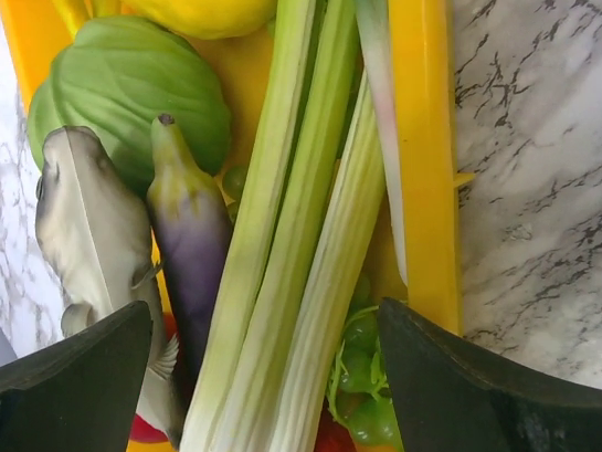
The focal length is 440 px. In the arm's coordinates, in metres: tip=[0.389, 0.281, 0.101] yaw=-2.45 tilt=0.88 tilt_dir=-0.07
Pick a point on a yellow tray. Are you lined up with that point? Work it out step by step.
Yellow tray: at (37, 33)
Where the gripper would land if it went straight down: (293, 297)
Offset right in the image ≈ -0.190 m
Offset up in the image ≈ 0.112 m
Image right, in the arm's axes = (cos(yaw), sin(yaw)) = (cos(-2.45), sin(-2.45)) = (-0.770, -0.638)
Image up, in the arm's axes = (-sin(yaw), cos(yaw)) = (0.638, -0.770)
Move = offset right * image right + offset up * image up = -0.190 * (-0.770, -0.638) + 0.112 * (0.638, -0.770) = (0.218, 0.035) m
Goal = tip + move = (0.389, 0.281) + (0.218, 0.035) = (0.607, 0.316) m
Length of the move = sqrt(0.218^2 + 0.035^2) = 0.221 m
Lined up (within 0.02 m)? 0.221 >= 0.02, so no
